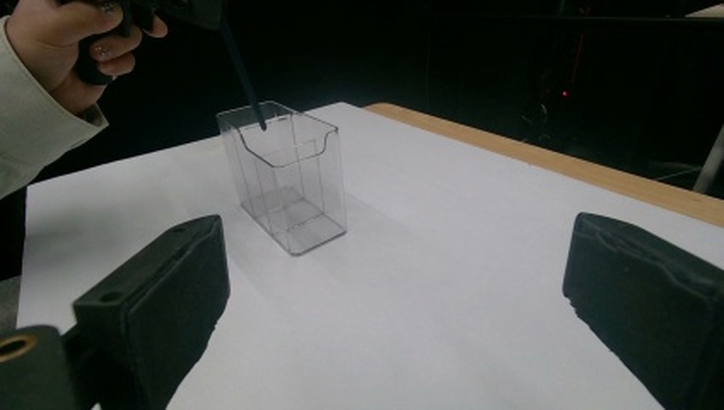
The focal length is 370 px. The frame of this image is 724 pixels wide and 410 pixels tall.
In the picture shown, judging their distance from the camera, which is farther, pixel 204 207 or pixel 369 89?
pixel 369 89

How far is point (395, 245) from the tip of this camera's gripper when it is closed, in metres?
0.220

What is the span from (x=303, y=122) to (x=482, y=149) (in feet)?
0.858

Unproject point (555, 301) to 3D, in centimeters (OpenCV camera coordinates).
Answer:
(13.8, 6.9, 26.3)

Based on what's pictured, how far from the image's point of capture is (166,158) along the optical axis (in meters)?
0.528

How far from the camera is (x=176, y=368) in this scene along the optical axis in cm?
6.6

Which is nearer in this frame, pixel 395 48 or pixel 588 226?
pixel 588 226

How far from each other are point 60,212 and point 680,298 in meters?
0.524

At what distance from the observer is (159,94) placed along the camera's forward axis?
0.865 metres

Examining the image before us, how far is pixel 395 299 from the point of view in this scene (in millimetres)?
274

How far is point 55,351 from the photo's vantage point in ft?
0.162

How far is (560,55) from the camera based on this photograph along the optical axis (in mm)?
1791

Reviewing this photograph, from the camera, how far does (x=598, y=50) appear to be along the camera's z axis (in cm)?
160.1

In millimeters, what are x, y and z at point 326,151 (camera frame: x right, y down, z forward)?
(-27, -43, 296)

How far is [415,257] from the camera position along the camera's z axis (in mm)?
313

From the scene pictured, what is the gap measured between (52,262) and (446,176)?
1.318ft

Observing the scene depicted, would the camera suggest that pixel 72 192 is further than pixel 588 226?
Yes

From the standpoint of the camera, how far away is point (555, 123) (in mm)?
1883

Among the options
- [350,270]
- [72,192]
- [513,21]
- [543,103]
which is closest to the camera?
[350,270]

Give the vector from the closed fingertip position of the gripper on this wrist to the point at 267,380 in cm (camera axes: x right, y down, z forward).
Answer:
(-6.6, 9.9, 11.0)

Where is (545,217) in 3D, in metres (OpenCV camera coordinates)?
(0.175, 0.012, 0.352)

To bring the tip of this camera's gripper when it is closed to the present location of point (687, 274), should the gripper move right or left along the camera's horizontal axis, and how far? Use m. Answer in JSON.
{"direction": "right", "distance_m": 0.045}

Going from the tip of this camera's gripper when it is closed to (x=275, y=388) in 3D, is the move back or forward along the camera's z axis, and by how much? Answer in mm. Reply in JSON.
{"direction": "forward", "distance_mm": 105}

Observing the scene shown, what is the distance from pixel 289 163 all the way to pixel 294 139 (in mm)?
94

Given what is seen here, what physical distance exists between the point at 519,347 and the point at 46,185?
570 millimetres

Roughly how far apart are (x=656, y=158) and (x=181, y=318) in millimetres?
2262

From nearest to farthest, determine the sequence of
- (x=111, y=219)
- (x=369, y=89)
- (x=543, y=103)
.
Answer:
(x=111, y=219) → (x=369, y=89) → (x=543, y=103)
